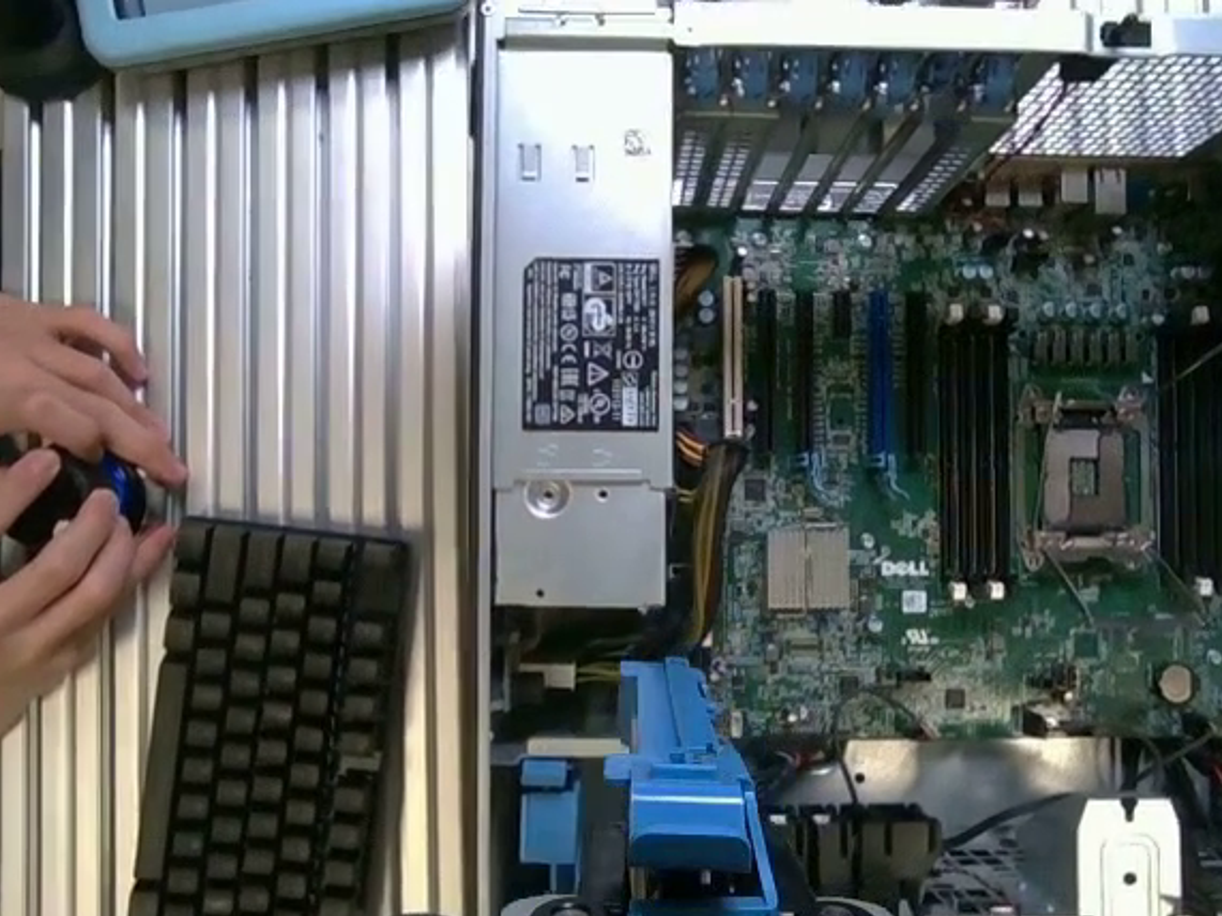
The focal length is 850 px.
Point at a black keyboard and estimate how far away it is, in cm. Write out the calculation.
Location: (281, 675)
Opposite edges: (148, 768), (377, 799)
Size in pixels = sqrt((377 - 148)**2 + (799 - 768)**2) = 231 px
Physical size ~ 12.2 cm
Depth = focal length * physical size / size in pixels = 850 * 12.2 / 231 = 44.9 cm
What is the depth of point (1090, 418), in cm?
46.6
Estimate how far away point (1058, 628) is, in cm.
46.5
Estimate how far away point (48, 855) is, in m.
0.475
